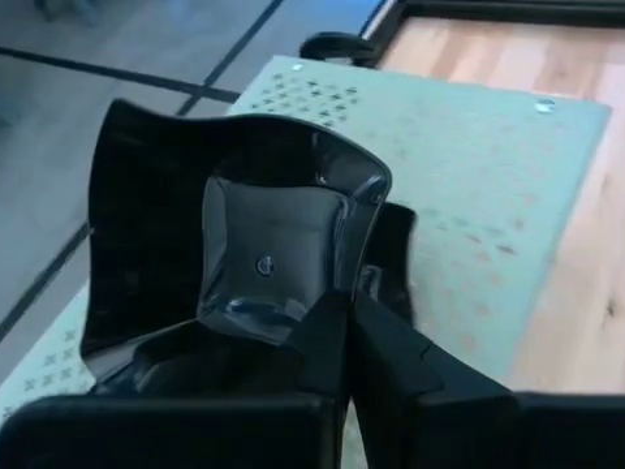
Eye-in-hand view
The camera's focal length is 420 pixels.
nearest pick (the point at (416, 237), the point at (599, 196)): point at (416, 237)
nearest pick (the point at (520, 334), the point at (429, 127)): point at (520, 334)
nearest pick (the point at (147, 20), the point at (31, 219)): point at (31, 219)
the point at (33, 327) depth (from camera) (mm): 1574
distance between the point at (429, 127) and the point at (599, 196) (mm): 211
